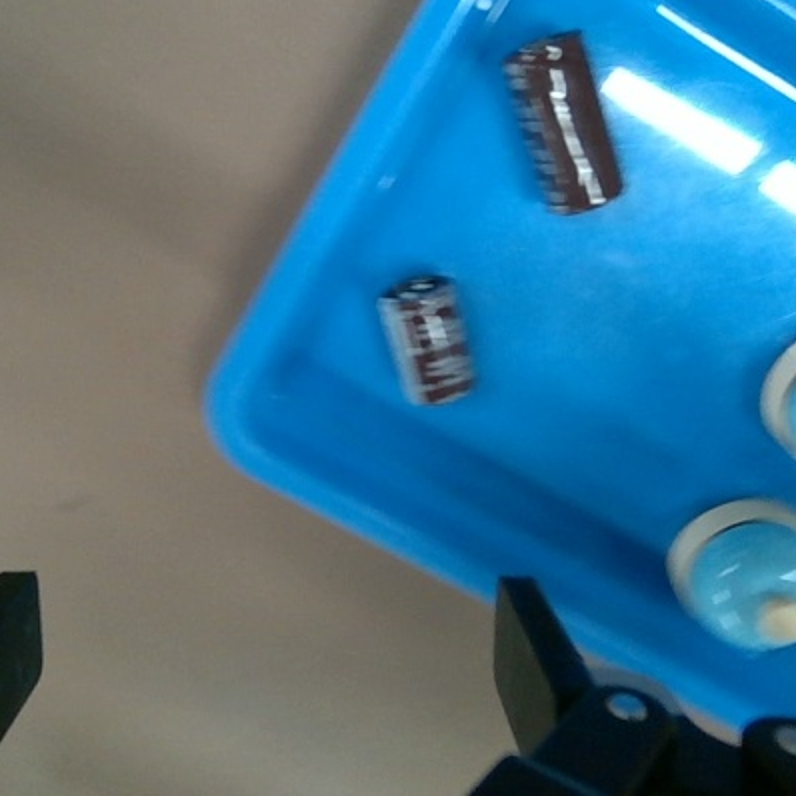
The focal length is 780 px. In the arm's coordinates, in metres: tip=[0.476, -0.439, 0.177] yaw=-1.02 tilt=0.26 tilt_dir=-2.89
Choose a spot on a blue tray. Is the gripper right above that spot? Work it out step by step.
Blue tray: at (331, 337)
Spot straight below the gripper: (324, 329)
Error right in the picture ≈ 0.002 m
Error up in the picture ≈ -0.004 m
Picture right, in the arm's axes = (cos(yaw), sin(yaw)) = (cos(-1.02), sin(-1.02)) = (0.523, -0.852)
Picture up, in the arm's axes = (-sin(yaw), cos(yaw)) = (0.852, 0.523)
Move = error right × picture right + error up × picture up = 0.002 × (0.523, -0.852) + (-0.004) × (0.852, 0.523) = (-0.002, -0.004) m
New position = tip + move = (0.476, -0.439) + (-0.002, -0.004) = (0.474, -0.443) m
Distance to move = √((-0.002)² + (-0.004)²) = 0.004 m
Lined up (within 0.02 m)? 0.004 < 0.02, so yes
